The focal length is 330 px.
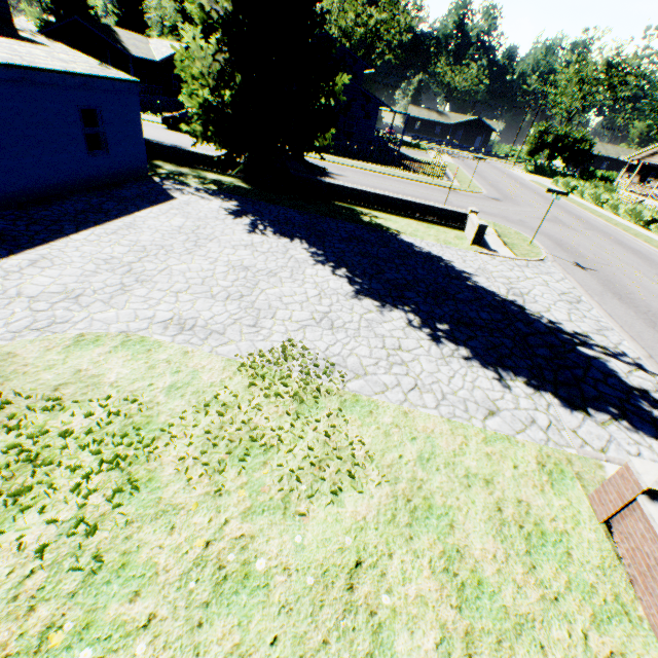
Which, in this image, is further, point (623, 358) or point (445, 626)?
point (623, 358)

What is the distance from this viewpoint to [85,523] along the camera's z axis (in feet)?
11.5

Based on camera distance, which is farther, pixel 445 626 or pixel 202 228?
pixel 202 228

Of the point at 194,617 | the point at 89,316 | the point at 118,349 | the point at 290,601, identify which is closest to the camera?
the point at 194,617

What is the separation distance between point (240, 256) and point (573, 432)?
8801 mm

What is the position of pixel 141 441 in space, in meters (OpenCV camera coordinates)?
(-2.47, 1.48, 4.33)

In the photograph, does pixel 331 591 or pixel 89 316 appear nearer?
pixel 331 591

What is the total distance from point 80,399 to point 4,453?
3.23 feet

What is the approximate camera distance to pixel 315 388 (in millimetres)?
5734

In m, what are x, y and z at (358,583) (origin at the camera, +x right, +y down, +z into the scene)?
(0.31, 2.70, 3.49)

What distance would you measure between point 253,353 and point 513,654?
513 centimetres

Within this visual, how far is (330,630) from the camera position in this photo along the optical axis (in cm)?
314

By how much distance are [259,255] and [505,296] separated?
7.77 metres

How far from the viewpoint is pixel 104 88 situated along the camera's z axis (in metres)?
11.8

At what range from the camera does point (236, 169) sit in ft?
56.4

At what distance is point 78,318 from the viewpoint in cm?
616

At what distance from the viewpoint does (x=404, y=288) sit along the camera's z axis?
9.67 metres

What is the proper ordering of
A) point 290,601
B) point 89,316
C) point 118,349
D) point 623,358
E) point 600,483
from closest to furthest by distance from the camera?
point 290,601 < point 600,483 < point 118,349 < point 89,316 < point 623,358

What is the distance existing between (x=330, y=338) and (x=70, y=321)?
4896 mm

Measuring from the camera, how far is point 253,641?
2992mm

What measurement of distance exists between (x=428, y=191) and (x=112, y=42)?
36.1 metres

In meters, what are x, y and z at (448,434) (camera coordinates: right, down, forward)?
(1.96, 1.73, 5.39)

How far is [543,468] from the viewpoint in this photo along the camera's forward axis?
5152mm
